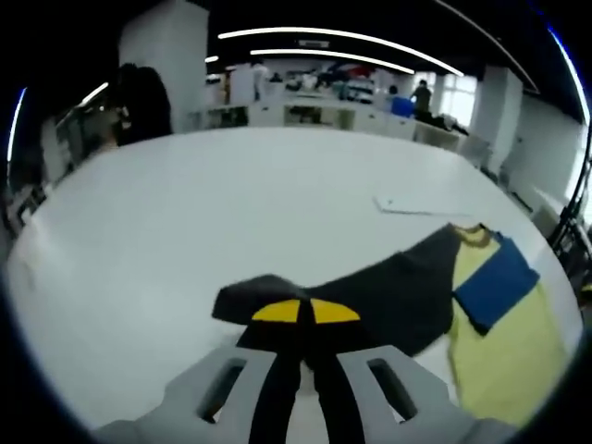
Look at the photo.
[request] Quick one: depth of the dark sleeve near (370, 296) in centimeters?
[reply] around 19.9 cm
[request] What depth would a depth sensor at the camera report for the spot at pixel (350, 87) in centimeters?
[reply] around 448.1 cm
[request] How far away does the spot at pixel (211, 232) sit from the point where this was shot in centimeters?
[reply] around 27.5 cm
[request] Depth check: is the spot at pixel (331, 88) in front of the spot at pixel (144, 191) from the camera's point of view? (Y/N)
[reply] N
